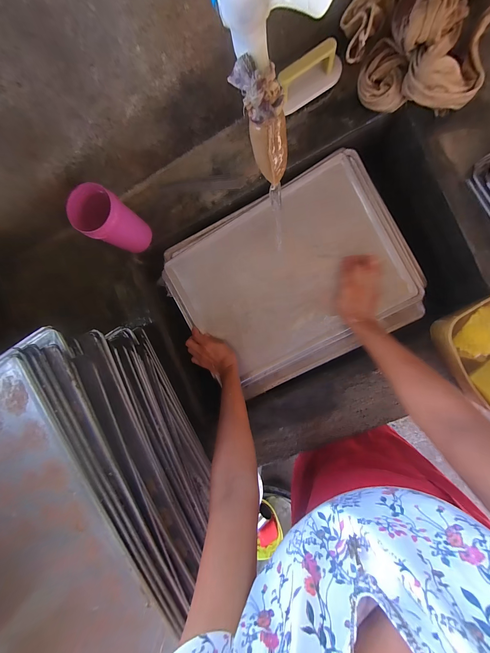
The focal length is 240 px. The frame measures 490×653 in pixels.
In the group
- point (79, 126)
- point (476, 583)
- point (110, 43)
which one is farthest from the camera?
point (79, 126)

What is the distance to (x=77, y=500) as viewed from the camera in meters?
0.300

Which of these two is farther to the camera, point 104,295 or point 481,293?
point 104,295

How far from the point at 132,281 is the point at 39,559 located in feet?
1.605

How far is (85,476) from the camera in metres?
0.297

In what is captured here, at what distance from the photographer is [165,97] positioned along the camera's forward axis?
398 mm

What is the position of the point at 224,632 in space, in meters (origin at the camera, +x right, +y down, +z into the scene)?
(-0.017, 0.260, 0.200)

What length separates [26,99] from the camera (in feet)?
1.051

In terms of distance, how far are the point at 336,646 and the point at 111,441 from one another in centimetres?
30.5

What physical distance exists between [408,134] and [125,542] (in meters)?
0.821

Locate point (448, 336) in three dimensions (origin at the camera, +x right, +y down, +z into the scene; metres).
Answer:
(0.344, 0.017, 0.400)

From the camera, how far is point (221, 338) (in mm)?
545

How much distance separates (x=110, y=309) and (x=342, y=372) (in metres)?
0.551

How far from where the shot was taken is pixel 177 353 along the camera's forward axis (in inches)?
21.94

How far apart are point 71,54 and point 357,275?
533 mm

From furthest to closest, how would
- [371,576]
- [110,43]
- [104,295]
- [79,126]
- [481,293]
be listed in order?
[104,295] → [481,293] → [79,126] → [110,43] → [371,576]

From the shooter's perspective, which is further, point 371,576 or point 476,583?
point 371,576

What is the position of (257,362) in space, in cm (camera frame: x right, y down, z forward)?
(2.9, 8.2, 53.9)

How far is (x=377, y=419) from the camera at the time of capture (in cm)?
48.6

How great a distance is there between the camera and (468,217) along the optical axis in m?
0.442

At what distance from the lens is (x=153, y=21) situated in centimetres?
30.5

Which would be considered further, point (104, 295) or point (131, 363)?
point (104, 295)

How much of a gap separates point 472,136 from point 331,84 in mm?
275
